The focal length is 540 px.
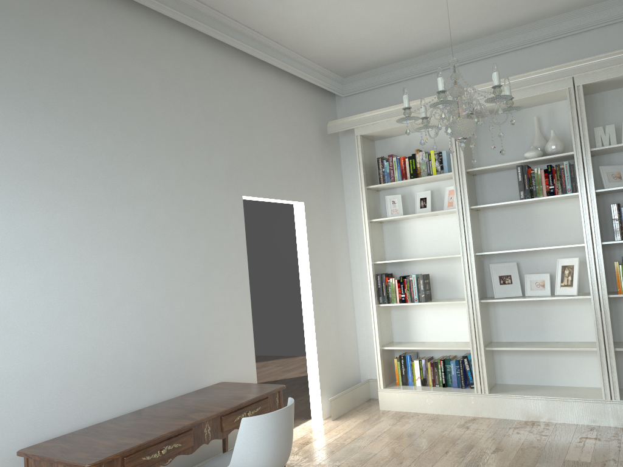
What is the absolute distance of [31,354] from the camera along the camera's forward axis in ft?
8.87

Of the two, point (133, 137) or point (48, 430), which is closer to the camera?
point (48, 430)

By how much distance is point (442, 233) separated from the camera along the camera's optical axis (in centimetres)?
517

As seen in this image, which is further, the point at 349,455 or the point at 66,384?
the point at 349,455

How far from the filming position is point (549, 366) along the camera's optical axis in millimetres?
4666

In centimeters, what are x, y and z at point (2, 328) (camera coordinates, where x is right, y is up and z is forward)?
(-149, -46, 260)

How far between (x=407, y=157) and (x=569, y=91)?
152cm

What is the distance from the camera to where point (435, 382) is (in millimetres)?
4975

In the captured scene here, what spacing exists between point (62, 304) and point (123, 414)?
2.45 ft

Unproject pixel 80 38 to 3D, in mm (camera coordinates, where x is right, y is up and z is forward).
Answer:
(-1346, 1141, 3146)

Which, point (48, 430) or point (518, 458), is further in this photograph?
point (518, 458)

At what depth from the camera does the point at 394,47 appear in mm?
4954

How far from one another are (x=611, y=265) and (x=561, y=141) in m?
1.09

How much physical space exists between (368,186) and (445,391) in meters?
2.01

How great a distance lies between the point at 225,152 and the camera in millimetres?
4143

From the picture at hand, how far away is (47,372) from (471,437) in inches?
119

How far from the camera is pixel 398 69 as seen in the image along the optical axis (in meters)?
5.39

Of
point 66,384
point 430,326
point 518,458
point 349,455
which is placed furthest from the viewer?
point 430,326

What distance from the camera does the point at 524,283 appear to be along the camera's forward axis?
4.77 m

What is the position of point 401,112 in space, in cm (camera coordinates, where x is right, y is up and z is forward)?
(83, 112, 496)

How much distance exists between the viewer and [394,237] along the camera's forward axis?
5.43 m

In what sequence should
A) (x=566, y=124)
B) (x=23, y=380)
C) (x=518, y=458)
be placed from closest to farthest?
(x=23, y=380) < (x=518, y=458) < (x=566, y=124)

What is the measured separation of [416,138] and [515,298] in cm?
182
